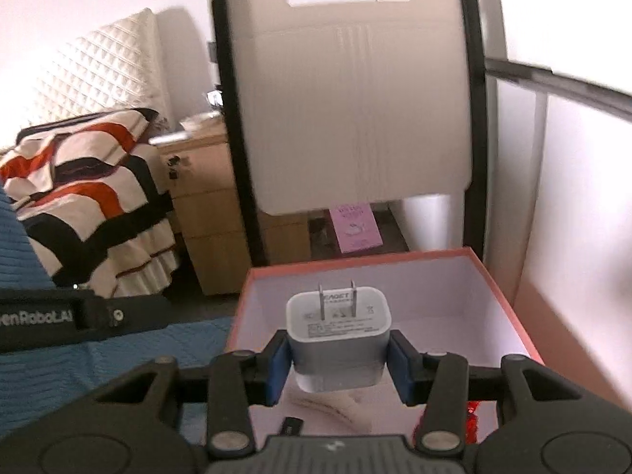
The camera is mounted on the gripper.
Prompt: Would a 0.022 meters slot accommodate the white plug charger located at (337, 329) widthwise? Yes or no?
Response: no

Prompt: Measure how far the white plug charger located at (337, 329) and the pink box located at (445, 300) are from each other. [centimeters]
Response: Approximately 41.2 centimeters.

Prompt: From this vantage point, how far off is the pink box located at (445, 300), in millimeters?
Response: That's 497 millimeters.

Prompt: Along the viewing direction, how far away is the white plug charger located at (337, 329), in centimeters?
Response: The camera is 11.7 centimeters from the white plug charger located at (337, 329).

